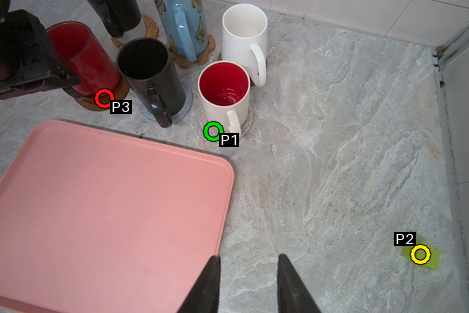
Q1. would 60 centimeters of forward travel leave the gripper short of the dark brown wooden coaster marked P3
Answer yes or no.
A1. No

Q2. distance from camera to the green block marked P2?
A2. Approximately 28.4 centimeters

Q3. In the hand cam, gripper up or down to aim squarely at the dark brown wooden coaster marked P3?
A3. Up

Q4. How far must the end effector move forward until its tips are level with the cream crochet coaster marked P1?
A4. Approximately 28.6 centimeters

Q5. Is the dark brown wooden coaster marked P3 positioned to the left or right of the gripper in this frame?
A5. Left

